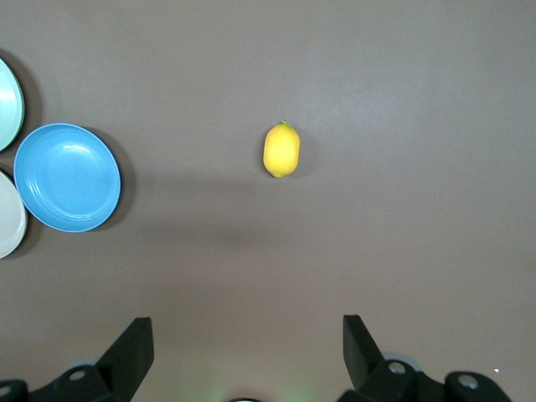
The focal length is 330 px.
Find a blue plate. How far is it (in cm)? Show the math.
Location: (68, 182)
Edge pixels: (67, 124), (67, 231)
Span in the image = 231 − 124 = 107 px
True span ≈ 19.7 cm
Distance = focal length × true span / span in the image = 330 × 19.7 / 107 = 60.8 cm
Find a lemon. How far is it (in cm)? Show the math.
Location: (281, 142)
Edge pixels: (278, 177), (284, 120)
Span in the image = √((284 − 278)² + (177 − 120)²) = 57 px
True span ≈ 9.2 cm
Distance = focal length × true span / span in the image = 330 × 9.2 / 57 = 53.3 cm
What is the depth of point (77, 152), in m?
0.59
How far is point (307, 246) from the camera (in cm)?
60.0
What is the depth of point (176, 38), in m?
0.54
